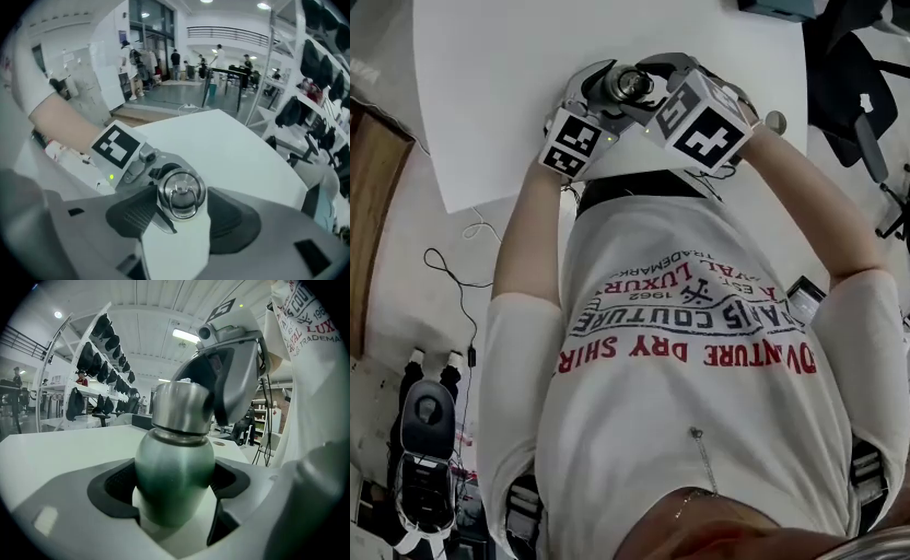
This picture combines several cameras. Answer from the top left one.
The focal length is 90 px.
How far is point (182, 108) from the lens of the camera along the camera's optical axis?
5.320 feet

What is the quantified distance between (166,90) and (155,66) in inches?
47.53

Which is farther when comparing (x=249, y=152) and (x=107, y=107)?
(x=107, y=107)

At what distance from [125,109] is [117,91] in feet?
1.579

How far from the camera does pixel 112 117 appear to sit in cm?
192.7

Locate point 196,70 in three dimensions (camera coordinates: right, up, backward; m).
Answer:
(1.071, 3.709, -4.007)

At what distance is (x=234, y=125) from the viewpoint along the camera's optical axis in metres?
0.396

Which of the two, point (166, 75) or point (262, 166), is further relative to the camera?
point (166, 75)

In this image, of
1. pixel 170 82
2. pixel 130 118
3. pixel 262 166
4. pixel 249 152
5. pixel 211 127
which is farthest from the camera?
pixel 170 82

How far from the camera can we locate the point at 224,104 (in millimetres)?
1792

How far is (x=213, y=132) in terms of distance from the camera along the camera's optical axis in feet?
1.216

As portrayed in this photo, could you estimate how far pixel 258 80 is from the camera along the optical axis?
296.9 centimetres

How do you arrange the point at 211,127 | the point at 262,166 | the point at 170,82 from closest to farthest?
the point at 262,166 → the point at 211,127 → the point at 170,82

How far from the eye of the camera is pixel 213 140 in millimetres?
336

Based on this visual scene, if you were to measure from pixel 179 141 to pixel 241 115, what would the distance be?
6.009ft

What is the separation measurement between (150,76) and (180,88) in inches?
44.26

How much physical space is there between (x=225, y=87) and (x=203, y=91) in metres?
0.693

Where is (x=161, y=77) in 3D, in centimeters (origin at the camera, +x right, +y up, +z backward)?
(-64.1, 281.6, -362.1)

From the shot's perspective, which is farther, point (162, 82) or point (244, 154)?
point (162, 82)

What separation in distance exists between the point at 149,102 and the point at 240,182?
2199mm

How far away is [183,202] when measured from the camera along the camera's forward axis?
0.093 metres

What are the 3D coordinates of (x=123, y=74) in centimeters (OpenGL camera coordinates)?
(-145.5, 179.1, -202.3)

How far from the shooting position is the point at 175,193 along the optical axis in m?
0.096
